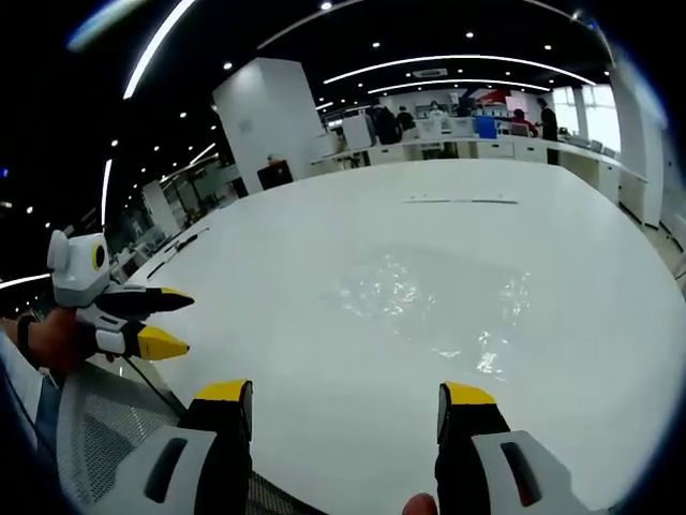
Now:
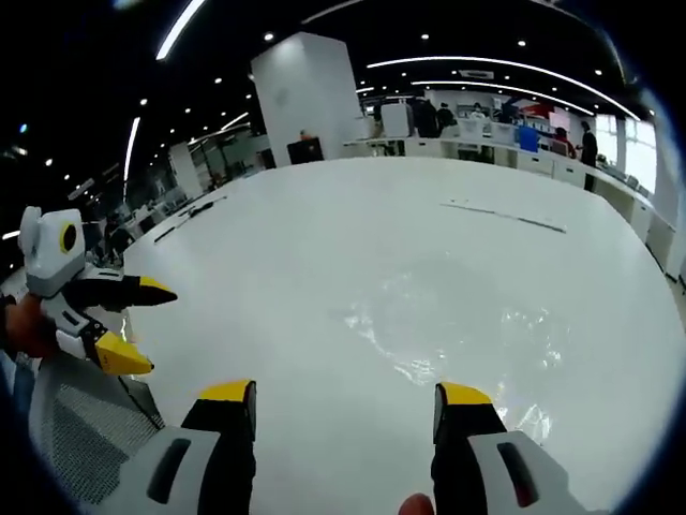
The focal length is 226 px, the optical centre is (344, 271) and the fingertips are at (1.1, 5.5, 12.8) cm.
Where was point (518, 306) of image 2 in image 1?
[486, 274]
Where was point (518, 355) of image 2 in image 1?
[490, 316]
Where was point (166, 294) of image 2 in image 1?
[185, 299]
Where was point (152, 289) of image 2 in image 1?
[173, 295]
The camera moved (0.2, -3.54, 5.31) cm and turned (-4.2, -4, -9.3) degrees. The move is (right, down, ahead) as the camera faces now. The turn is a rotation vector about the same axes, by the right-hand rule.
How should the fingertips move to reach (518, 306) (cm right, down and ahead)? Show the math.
In image 1: (486, 274)
Lens distortion: too large to triangulate
Depth by eye ≈ 19.9 cm
Right of the camera ≈ 19.8 cm
Down from the camera ≈ 4.0 cm
From the fingertips = (right, down, depth) − fingertips = (19.8, 4.0, 19.9) − (1.1, 5.5, 12.8) = (18.7, -1.5, 7.1) cm
Would the fingertips close on that exact spot? no
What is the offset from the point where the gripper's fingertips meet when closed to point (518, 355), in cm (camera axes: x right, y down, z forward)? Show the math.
In image 1: (490, 316)
Lens distortion: too large to triangulate
Depth by eye ≈ 15.4 cm
Right of the camera ≈ 16.3 cm
Down from the camera ≈ 7.9 cm
From the fingertips = (right, down, depth) − fingertips = (16.3, 7.9, 15.4) − (1.1, 5.5, 12.8) = (15.2, 2.4, 2.6) cm
Would the fingertips close on that exact spot? no
